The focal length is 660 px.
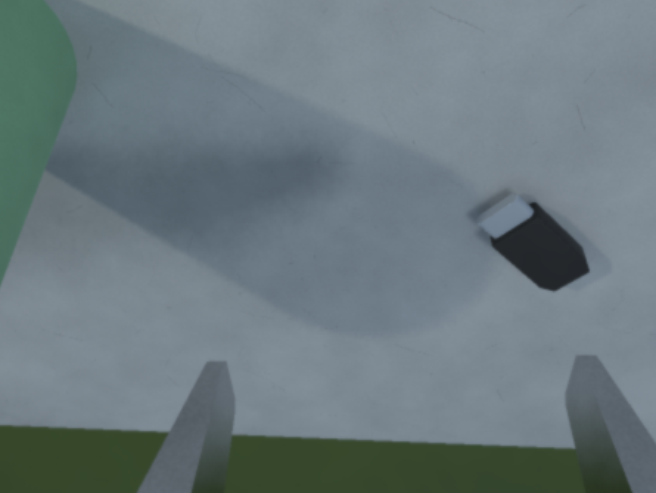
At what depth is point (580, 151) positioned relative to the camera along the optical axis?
8.42 inches

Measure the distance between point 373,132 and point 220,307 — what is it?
4.22 inches

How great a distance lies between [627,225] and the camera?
9.21 inches

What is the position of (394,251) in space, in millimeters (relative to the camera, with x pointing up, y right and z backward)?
(-2, 25, -251)

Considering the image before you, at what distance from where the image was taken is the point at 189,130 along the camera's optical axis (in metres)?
0.219

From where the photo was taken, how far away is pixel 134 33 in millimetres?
197

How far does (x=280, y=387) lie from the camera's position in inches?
12.39

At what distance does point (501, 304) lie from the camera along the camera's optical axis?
26.7cm

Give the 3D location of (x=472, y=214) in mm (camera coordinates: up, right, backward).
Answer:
(11, 52, -236)

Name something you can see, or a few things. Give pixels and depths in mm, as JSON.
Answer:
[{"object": "plug", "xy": [534, 242], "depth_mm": 230}]

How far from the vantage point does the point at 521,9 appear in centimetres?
18.3

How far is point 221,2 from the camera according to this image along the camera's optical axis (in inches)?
7.41
